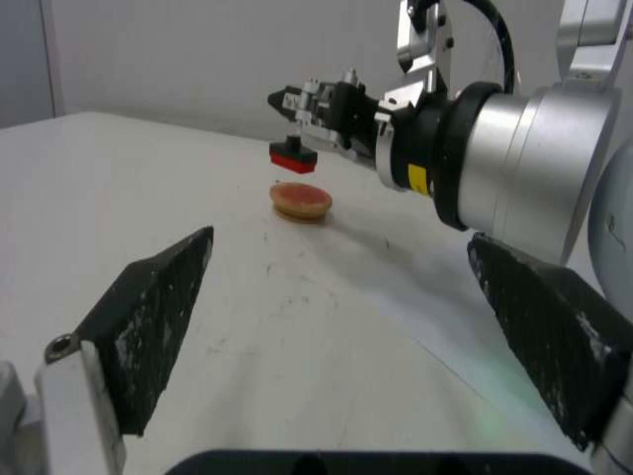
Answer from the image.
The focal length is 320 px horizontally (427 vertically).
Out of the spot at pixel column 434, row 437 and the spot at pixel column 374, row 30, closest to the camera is the spot at pixel column 434, row 437.
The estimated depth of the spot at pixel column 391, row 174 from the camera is 0.262 m.
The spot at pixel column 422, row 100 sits 0.246 m from the camera.
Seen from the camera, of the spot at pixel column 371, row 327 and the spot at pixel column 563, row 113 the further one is the spot at pixel column 371, row 327.
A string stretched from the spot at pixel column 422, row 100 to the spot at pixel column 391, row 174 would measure 0.048 m.
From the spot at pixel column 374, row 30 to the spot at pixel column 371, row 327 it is 0.430 m.
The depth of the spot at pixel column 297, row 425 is 0.163 m.
